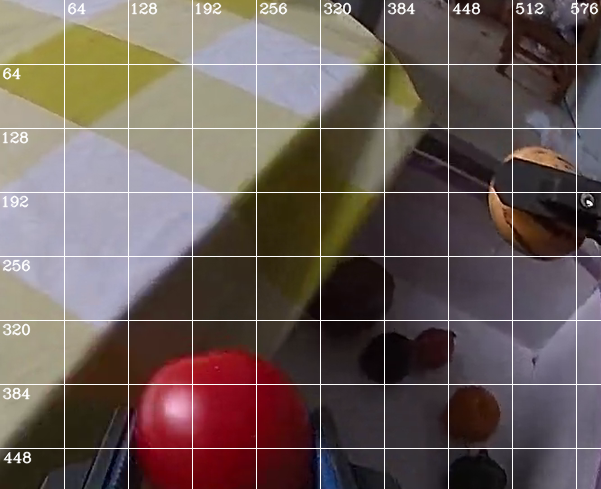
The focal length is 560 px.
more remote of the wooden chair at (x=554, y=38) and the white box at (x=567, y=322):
the wooden chair
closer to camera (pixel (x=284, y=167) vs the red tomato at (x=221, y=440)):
the red tomato at (x=221, y=440)
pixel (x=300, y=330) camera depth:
16.3 inches
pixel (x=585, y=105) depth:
74.2 inches
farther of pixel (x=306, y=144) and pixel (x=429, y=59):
pixel (x=429, y=59)
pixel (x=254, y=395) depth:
3.9 inches
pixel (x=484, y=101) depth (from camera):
70.9 inches
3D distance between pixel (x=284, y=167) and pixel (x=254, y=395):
3.8 inches
